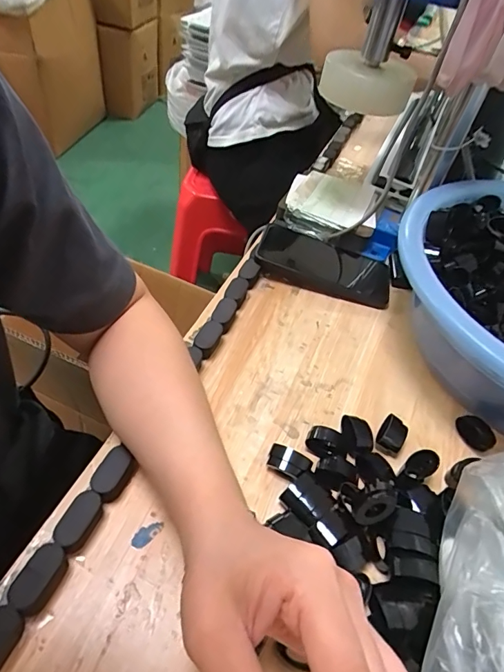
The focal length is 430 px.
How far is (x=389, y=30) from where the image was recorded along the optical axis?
0.39 meters

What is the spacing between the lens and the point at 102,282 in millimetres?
309

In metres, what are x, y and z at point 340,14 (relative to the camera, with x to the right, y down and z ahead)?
(0.104, -0.376, 0.509)

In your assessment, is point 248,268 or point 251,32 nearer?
point 248,268

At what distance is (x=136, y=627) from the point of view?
0.862ft

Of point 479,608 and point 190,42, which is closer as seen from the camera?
point 479,608

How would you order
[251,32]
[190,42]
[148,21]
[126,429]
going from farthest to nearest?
1. [148,21]
2. [190,42]
3. [251,32]
4. [126,429]

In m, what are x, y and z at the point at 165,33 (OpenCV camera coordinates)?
(-0.463, -1.618, 2.323)

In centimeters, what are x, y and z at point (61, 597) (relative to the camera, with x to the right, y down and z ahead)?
(-11.8, 16.1, 26.8)

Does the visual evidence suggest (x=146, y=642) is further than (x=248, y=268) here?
No

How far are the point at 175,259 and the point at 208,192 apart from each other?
0.23 metres

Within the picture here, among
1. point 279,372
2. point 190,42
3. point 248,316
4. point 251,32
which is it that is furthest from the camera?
point 190,42

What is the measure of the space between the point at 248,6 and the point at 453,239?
550 millimetres

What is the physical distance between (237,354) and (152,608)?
22.2 cm

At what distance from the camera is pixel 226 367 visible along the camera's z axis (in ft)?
1.35

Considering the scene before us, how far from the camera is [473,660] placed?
0.549ft

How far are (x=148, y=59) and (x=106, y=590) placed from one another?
263.1 centimetres

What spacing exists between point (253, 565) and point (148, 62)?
2.70 m

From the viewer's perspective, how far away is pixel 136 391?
291 millimetres

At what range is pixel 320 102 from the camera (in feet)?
2.96

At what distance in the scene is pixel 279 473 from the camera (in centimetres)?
33.6

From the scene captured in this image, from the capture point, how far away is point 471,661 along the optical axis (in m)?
0.17

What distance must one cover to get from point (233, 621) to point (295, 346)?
295mm
